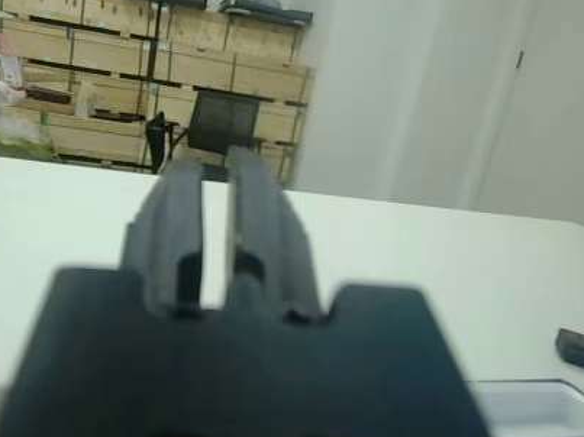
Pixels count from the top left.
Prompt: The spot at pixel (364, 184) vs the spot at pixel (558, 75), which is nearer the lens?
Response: the spot at pixel (558, 75)

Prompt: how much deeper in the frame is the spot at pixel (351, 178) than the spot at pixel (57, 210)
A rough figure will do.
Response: 10 feet

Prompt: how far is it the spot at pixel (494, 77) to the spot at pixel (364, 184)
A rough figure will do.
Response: 4 feet

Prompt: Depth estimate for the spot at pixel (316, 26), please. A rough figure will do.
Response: 10 feet

